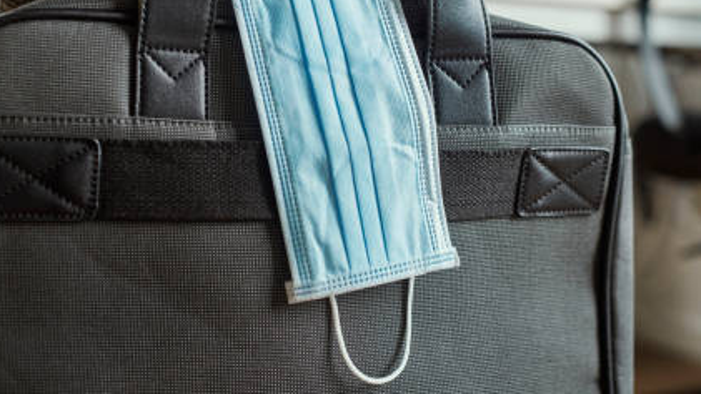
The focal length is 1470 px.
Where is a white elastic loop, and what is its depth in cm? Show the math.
Position in the image: (345, 348)
Edges: (347, 364), (413, 301)
Apparent span = √((413 − 347)² + (364 − 301)²) = 91 px
Physical span ≈ 4.9 cm
Depth = focal length × physical span ÷ apparent span = 1470 × 4.9 ÷ 91 = 79.2 cm
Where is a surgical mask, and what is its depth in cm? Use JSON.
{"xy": [343, 123], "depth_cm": 81.0}
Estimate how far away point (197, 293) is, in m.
0.765
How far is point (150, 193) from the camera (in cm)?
75.9
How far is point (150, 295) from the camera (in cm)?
75.8
